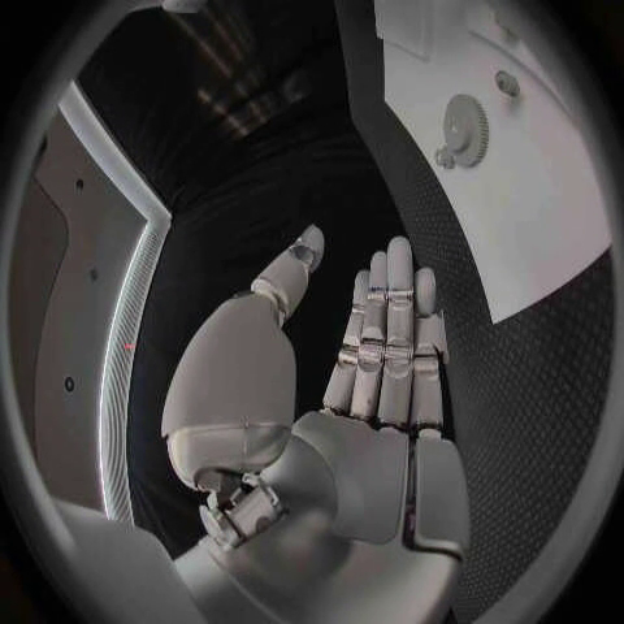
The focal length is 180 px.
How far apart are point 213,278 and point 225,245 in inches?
7.84

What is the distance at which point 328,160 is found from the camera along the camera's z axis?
40.36 inches

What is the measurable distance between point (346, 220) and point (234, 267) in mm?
660

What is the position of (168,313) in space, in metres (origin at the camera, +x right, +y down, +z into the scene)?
(-1.071, 0.004, 1.041)

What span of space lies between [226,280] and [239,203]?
0.520m

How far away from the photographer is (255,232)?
100.3cm

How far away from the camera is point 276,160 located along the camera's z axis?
1.169m

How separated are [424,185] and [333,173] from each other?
0.927 metres

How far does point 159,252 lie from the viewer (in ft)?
4.355

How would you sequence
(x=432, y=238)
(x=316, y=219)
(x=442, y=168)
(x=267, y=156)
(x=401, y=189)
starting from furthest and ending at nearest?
(x=267, y=156), (x=316, y=219), (x=401, y=189), (x=432, y=238), (x=442, y=168)

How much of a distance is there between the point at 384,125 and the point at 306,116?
123.2cm

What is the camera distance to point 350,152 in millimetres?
1002

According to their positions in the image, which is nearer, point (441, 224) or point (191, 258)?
point (441, 224)

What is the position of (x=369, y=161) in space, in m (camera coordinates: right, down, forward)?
(0.343, -0.758, 0.930)

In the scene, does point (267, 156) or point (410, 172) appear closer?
point (410, 172)

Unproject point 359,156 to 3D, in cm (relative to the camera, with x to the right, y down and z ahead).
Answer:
(29.2, -82.1, 97.4)

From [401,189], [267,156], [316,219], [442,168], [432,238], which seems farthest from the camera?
[267,156]

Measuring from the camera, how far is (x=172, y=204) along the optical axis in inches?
58.28

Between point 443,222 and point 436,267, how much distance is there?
6.8cm

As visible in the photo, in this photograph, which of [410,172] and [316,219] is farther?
[316,219]

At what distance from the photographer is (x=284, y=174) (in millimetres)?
1092

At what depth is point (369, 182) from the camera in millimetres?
896

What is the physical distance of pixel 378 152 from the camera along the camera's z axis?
387 millimetres
